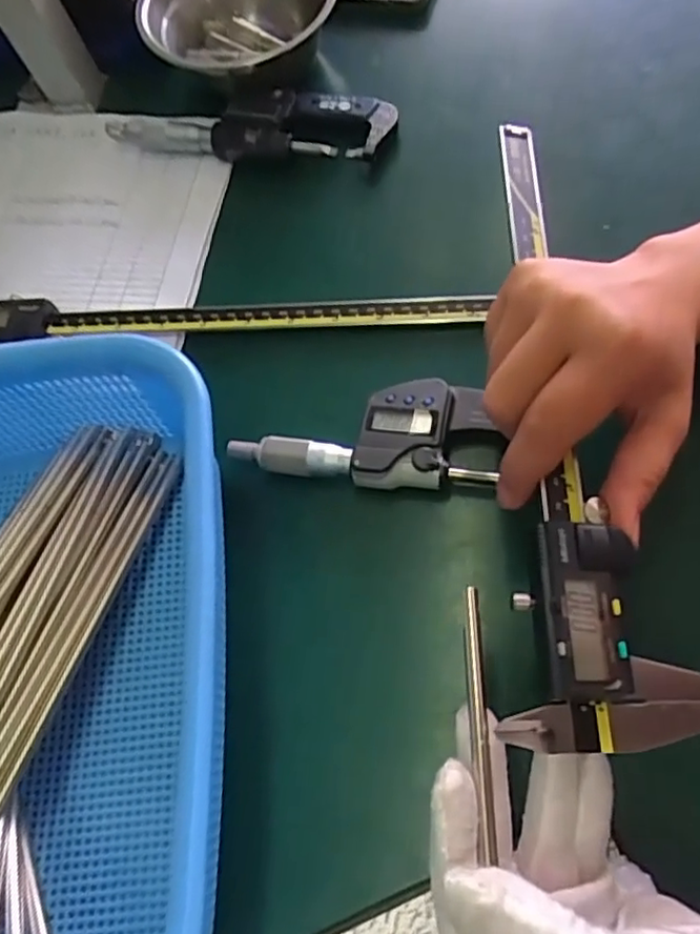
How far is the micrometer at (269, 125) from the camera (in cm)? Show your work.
Edges: (104, 129), (398, 124)
True span ≈ 19.6 cm
Span in pixels = sqrt((398 - 104)^2 + (129 - 124)^2) = 294 px
Focal length ≈ 660 px
Distance = focal length * true span / span in pixels = 660 * 19.6 / 294 = 44.0 cm
